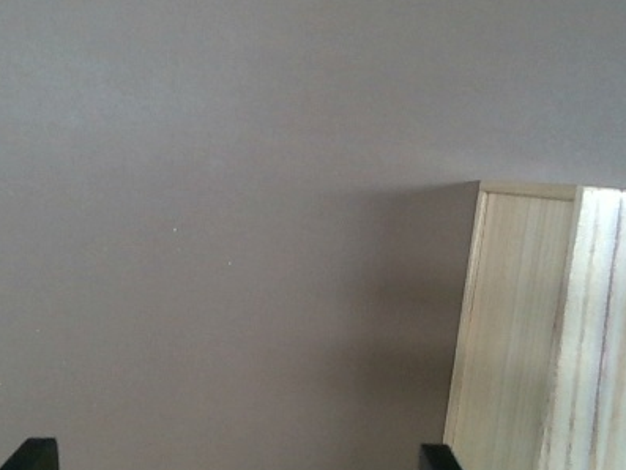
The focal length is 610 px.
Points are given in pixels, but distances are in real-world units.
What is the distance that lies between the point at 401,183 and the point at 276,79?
0.17 meters

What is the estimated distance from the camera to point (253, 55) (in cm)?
61.1

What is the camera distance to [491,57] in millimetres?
630

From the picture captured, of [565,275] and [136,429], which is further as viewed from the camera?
[136,429]

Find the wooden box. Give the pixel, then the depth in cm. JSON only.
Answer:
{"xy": [603, 368], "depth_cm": 44.5}

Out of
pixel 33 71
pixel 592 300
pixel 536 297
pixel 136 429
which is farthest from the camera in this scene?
pixel 136 429

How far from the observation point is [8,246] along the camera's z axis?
61.0 cm

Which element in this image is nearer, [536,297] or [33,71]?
[536,297]

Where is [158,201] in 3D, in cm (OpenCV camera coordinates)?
(-15.8, -3.5, 61.7)

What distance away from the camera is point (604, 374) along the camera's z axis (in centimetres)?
44.6

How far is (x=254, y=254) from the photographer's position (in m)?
0.63

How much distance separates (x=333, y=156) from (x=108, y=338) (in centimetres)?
30.1

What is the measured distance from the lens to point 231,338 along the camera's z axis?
0.64 meters

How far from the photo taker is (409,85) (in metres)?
0.63

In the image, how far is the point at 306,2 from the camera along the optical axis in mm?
610

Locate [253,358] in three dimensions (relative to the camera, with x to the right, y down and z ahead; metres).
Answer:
(-0.064, 0.131, 0.641)

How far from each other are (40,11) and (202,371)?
1.306 feet

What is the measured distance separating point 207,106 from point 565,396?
16.25 inches
